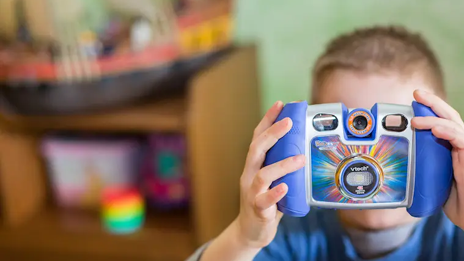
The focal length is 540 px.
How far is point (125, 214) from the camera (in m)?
0.902
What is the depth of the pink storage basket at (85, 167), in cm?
95.6
